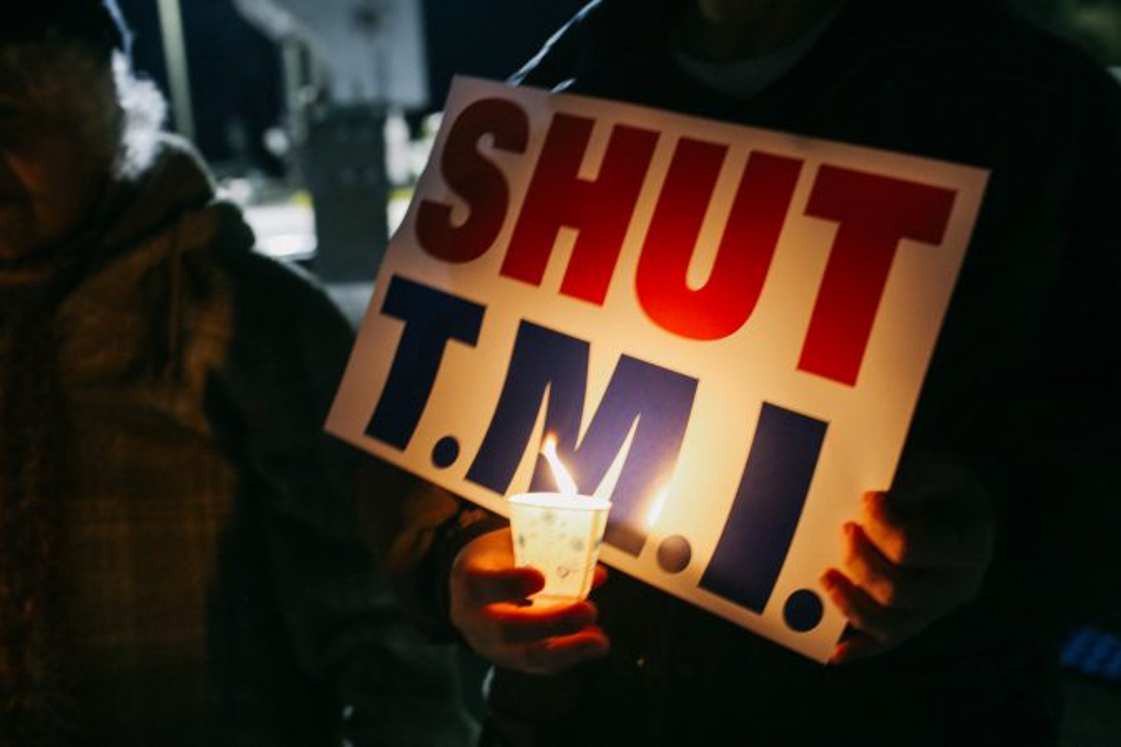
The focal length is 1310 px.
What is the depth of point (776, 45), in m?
1.092
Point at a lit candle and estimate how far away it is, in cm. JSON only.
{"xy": [558, 533], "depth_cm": 93.0}
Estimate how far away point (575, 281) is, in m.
1.046
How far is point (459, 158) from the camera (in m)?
1.107
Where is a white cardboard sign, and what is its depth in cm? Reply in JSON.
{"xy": [661, 332], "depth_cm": 100.4}
